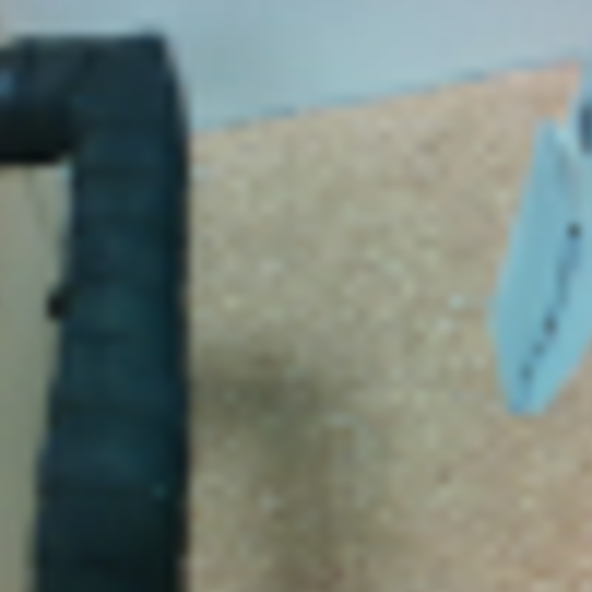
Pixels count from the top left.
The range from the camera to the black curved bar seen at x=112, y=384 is 25.1 centimetres.
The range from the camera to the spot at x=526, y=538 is 38.3 centimetres.
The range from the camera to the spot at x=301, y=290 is 47.5 centimetres.
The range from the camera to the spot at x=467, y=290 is 45.8 centimetres.
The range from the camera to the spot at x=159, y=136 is 30.6 centimetres.
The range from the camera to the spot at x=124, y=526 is 22.8 centimetres.
